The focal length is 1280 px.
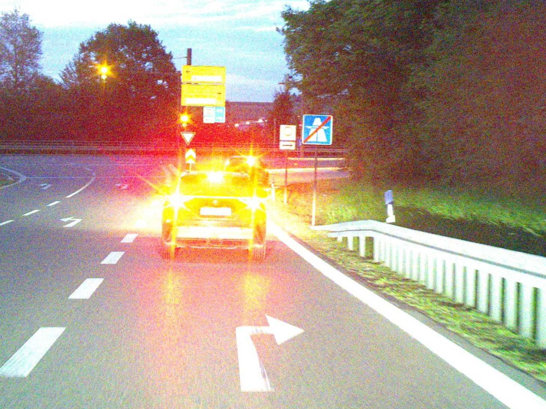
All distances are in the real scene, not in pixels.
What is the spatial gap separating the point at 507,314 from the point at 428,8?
25.4 m

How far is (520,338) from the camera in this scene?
13.0 meters

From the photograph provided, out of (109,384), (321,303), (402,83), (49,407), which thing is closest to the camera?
(49,407)

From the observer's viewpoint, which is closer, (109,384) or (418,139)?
(109,384)

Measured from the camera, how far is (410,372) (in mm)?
10169

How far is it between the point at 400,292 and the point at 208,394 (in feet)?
29.1

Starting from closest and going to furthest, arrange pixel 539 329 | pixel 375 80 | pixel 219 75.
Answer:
pixel 539 329, pixel 375 80, pixel 219 75

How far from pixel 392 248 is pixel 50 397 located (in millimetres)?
14602

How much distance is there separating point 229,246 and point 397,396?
12.8 m

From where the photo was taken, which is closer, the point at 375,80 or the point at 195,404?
the point at 195,404

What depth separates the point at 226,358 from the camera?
10.8 m

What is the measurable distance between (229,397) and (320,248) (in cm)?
1829

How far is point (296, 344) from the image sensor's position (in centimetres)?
1179

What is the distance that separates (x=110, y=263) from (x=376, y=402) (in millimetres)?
13322

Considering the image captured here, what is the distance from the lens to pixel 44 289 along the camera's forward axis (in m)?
16.9

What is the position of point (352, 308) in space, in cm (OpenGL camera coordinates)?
(94, -122, -1512)

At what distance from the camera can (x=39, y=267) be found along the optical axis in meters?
20.7

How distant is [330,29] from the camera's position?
40.8m

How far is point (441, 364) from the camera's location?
10.6 m

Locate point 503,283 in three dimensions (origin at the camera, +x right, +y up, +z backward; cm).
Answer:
(258, -87, -1429)

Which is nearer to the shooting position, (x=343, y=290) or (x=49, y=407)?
(x=49, y=407)

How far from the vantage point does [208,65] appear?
2910 inches

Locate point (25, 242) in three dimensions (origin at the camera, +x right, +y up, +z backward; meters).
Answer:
(-5.24, -0.81, -27.15)
